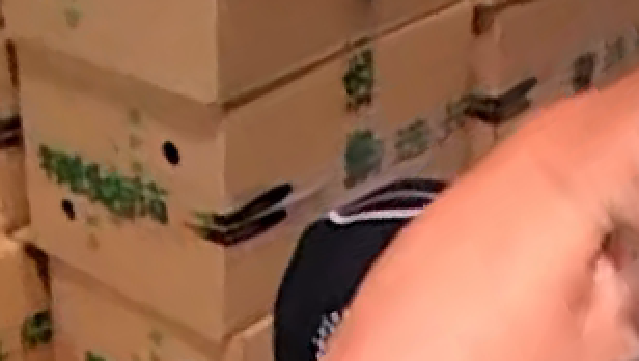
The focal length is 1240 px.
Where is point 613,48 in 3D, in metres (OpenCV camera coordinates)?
(0.270, -0.122, 1.147)

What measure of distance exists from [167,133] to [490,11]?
30.9cm

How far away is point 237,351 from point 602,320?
0.53 metres

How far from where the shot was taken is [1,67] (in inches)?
37.24

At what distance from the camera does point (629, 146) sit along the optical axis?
14.26 inches

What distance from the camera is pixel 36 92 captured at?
874mm

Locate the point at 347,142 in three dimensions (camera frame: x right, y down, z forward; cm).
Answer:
(2.0, -2.8, 90.5)

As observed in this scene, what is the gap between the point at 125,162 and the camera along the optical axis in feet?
2.91

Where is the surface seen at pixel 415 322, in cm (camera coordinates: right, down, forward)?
(2.5, 3.7, 33.0)

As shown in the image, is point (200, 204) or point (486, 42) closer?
point (200, 204)

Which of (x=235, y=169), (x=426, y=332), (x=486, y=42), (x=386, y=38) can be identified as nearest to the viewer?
(x=426, y=332)

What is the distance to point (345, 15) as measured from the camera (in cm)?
85.4

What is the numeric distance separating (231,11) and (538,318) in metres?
0.44

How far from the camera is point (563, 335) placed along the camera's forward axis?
35.0 cm

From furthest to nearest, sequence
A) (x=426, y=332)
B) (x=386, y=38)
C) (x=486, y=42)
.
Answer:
(x=486, y=42), (x=386, y=38), (x=426, y=332)

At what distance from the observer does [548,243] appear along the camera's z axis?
1.169ft

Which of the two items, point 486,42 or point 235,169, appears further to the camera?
point 486,42

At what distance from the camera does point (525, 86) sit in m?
1.06

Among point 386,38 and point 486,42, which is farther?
point 486,42

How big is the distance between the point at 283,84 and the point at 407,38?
5.47 inches

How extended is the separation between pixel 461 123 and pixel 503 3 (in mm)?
102

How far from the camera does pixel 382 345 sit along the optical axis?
32.5cm

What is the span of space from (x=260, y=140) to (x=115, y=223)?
13.6cm
